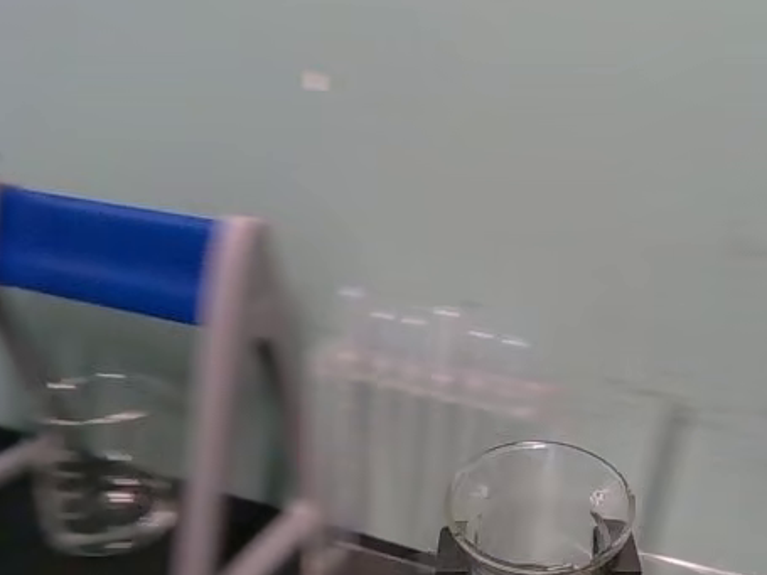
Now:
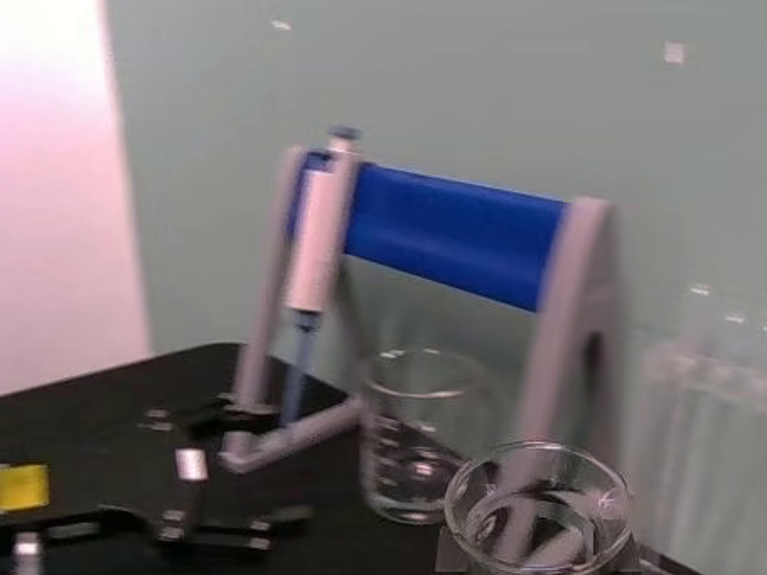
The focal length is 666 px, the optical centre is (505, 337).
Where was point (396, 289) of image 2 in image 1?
[71, 315]
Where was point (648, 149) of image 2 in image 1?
[302, 169]
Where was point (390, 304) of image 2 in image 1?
[66, 332]
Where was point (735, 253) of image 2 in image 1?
[386, 259]
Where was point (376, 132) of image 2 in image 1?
[26, 151]
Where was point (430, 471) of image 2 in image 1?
[119, 496]
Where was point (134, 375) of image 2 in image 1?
out of view
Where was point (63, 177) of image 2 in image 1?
out of view
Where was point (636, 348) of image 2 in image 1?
[316, 350]
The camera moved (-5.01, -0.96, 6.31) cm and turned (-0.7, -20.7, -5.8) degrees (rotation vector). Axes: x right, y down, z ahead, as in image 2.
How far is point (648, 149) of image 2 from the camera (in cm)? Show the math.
Same point in image 1: (302, 169)
Lens distortion: small
Corrected for the turn = (302, 169) rotated by (0.7, 20.7, 5.8) degrees = (566, 160)
Parallax in x = 566 - 648 = -82 px
Pixels from centre = 566 - 505 = 61 px
Depth = (focal length * move right - pixels from centre * move ahead) / parallax = (666 * (-5.01) - 61 * 6.31) / (-82) = (-3336.66 - 384.91) / (-82) = -3721.57 / (-82) = 45.4 cm
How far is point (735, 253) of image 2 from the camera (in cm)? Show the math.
Same point in image 1: (386, 259)
Lens distortion: small
Corrected for the turn = (386, 259) rotated by (0.7, 20.7, 5.8) degrees = (638, 251)
Parallax in x = 638 - 735 = -97 px
Pixels from centre = 638 - 505 = 133 px
Depth = (focal length * move right - pixels from centre * move ahead) / parallax = (666 * (-5.01) - 133 * 6.31) / (-97) = (-3336.66 - 839.23) / (-97) = -4175.89 / (-97) = 43.1 cm
